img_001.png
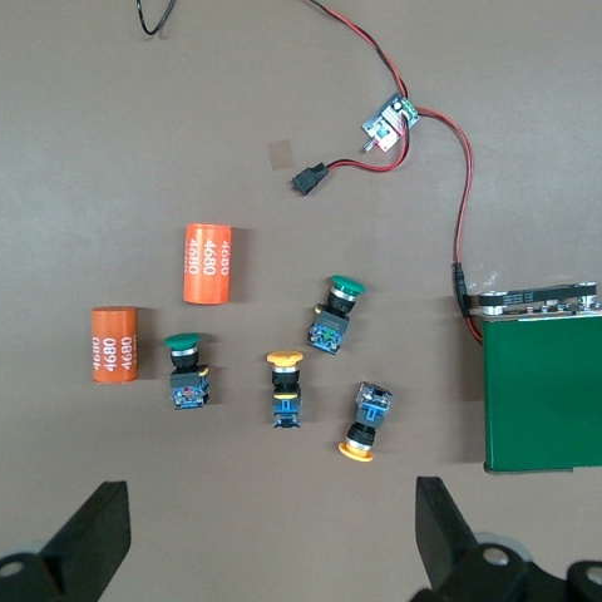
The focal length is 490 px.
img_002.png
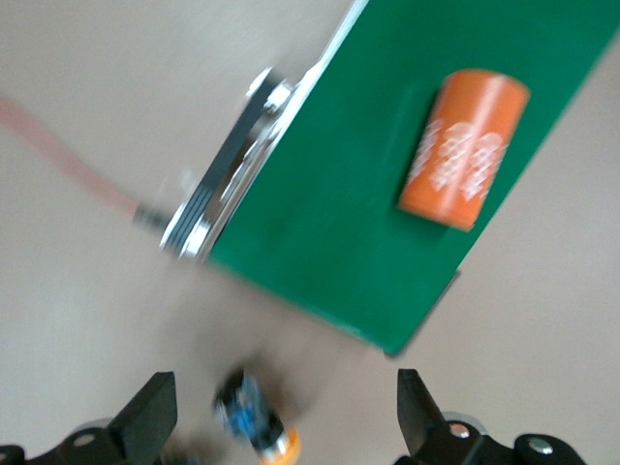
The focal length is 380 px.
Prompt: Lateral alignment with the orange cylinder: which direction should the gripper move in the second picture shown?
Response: right

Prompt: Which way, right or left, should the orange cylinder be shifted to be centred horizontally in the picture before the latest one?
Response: right

